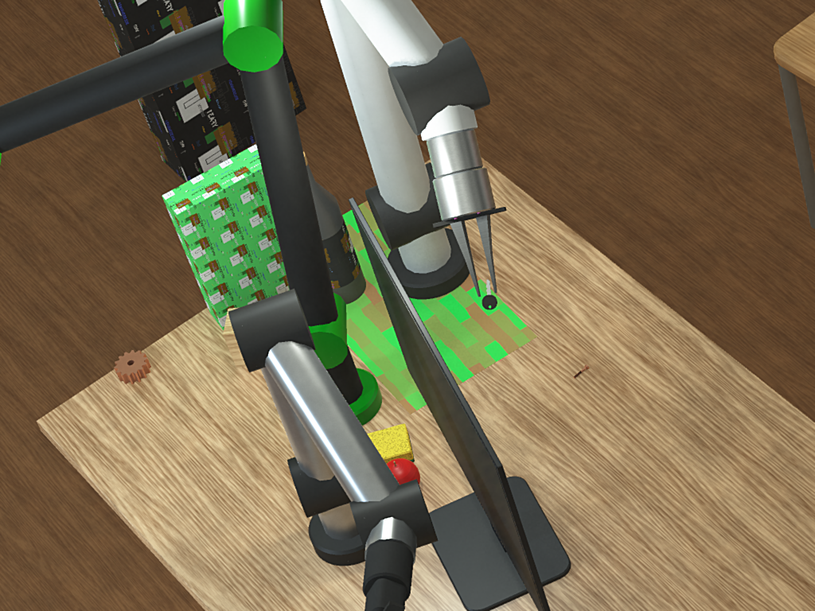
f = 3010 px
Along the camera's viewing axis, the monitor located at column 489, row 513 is 4.30 m out.
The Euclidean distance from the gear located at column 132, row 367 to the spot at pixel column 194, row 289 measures 1.27 m.
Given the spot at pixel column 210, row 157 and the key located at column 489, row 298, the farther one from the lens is the spot at pixel column 210, row 157.
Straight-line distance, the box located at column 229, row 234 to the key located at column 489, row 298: 0.66 m.
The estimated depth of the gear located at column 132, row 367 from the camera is 4.88 m.
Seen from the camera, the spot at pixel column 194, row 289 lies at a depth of 6.14 m.
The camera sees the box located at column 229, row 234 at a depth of 4.80 m.
